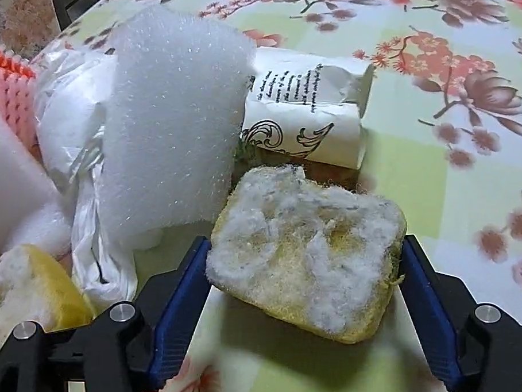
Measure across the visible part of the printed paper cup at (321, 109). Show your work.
True size ~ 4.9 cm
Edges: (247, 97), (362, 116)
Apparent size = sqrt((362 - 247)**2 + (116 - 97)**2) = 117 px
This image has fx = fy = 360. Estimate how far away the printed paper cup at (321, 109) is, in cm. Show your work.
Distance = focal length * true size / apparent size = 360 * 4.9 / 117 = 15.1 cm
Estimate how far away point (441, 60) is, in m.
0.235
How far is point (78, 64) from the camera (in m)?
0.154
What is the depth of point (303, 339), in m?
0.128
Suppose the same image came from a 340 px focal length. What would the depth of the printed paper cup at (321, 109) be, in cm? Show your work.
Distance = focal length * true size / apparent size = 340 * 4.9 / 117 = 14.2 cm
